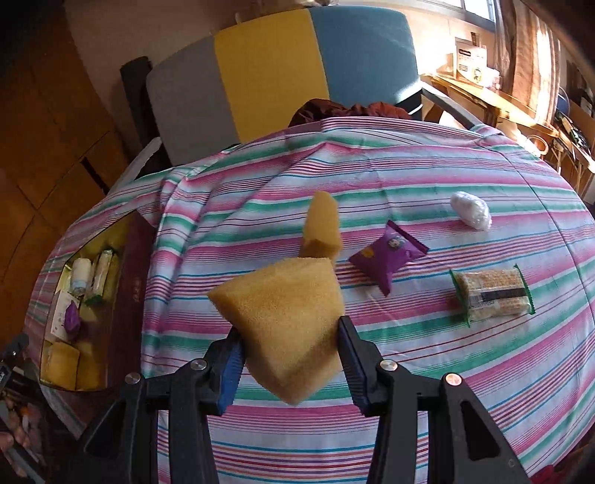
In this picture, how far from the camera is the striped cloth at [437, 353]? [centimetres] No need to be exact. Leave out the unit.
16

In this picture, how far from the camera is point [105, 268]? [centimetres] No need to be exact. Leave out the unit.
31

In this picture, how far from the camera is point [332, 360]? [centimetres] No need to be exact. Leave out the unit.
11

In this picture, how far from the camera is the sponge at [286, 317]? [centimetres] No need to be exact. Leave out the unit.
10

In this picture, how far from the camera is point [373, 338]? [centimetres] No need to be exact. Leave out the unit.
18

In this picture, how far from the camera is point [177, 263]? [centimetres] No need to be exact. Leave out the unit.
28

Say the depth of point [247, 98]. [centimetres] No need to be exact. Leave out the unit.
69

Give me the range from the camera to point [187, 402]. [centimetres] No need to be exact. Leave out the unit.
5

